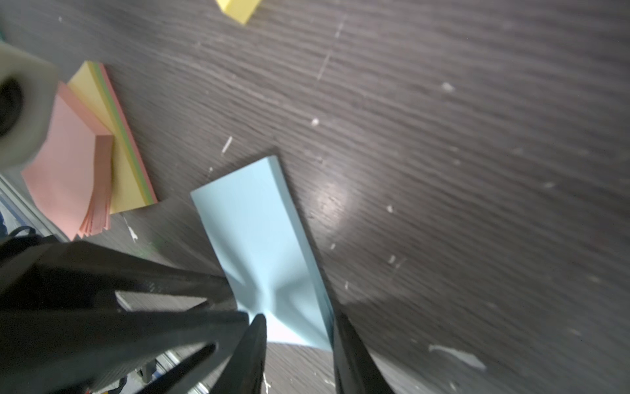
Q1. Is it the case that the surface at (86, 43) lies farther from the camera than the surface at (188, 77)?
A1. yes

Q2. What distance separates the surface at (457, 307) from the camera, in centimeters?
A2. 6.9 centimeters

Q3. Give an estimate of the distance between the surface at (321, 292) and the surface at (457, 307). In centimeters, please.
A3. 4.6 centimeters

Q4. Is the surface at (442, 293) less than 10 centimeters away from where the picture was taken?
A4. yes

